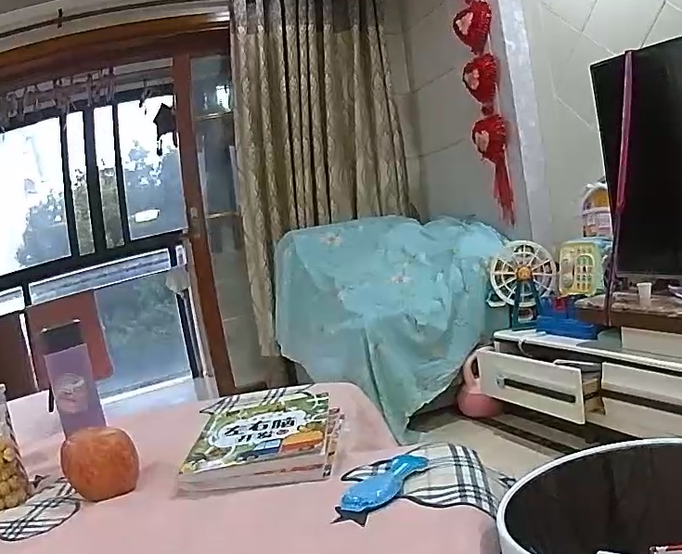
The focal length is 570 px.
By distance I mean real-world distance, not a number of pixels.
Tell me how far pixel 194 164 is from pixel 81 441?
8.226 ft

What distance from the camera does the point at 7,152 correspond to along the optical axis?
3.710 meters

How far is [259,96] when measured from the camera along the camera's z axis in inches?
111.03

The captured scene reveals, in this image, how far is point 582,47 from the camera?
1908 mm

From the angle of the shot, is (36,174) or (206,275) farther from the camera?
(36,174)

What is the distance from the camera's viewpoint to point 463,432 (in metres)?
1.939

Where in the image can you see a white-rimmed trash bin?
(643, 535)

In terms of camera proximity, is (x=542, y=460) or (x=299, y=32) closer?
(x=542, y=460)

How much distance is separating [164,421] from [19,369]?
353.0cm

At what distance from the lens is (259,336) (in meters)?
2.853

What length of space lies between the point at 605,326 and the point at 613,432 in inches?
12.71

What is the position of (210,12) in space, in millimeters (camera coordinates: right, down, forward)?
(-773, -1467, 2864)

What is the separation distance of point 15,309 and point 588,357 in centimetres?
388.9

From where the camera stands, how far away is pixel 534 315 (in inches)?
78.83

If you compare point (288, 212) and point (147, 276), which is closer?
point (288, 212)

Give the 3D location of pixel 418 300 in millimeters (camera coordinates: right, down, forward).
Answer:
(285, 86, 2108)

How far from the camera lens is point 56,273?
3.926 metres

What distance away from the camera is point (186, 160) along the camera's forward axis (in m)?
2.905
